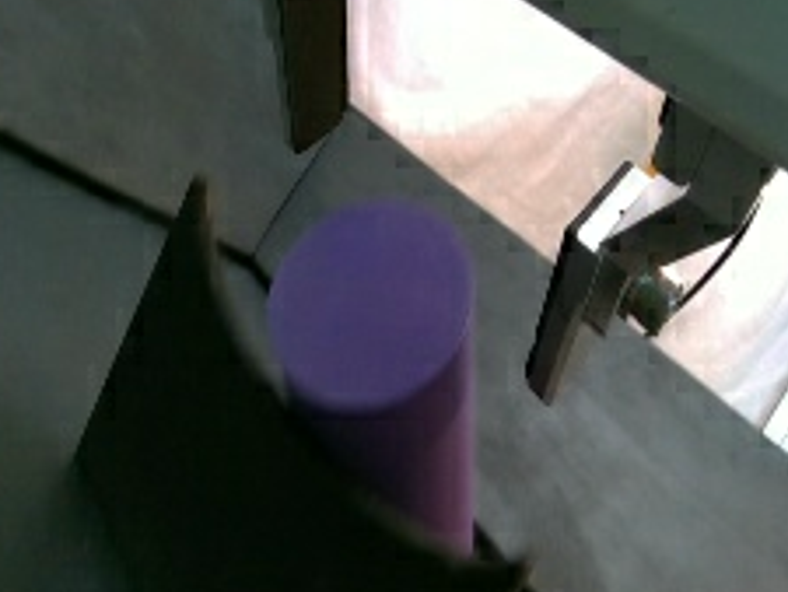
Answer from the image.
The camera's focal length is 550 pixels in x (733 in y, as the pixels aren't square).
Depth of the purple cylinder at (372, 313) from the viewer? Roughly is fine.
approximately 13 cm
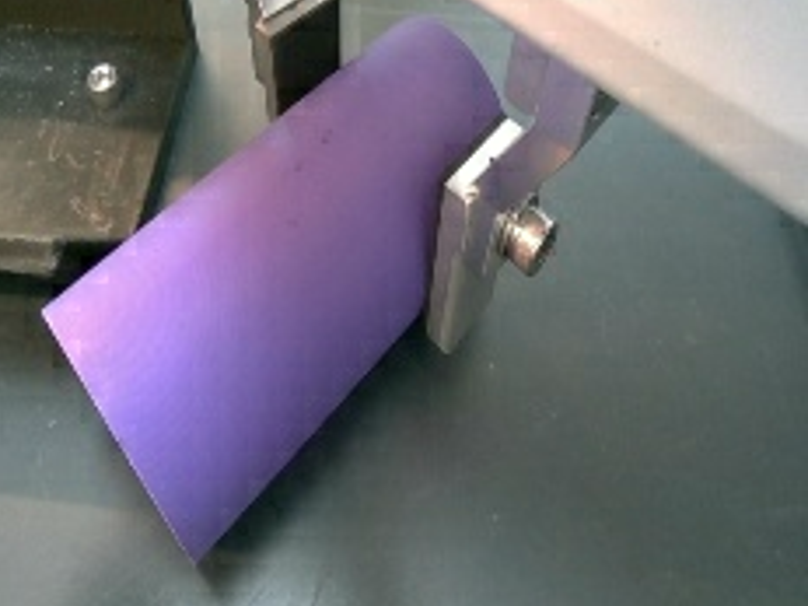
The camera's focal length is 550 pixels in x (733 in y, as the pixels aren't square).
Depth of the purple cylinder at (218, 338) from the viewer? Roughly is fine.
approximately 11 cm
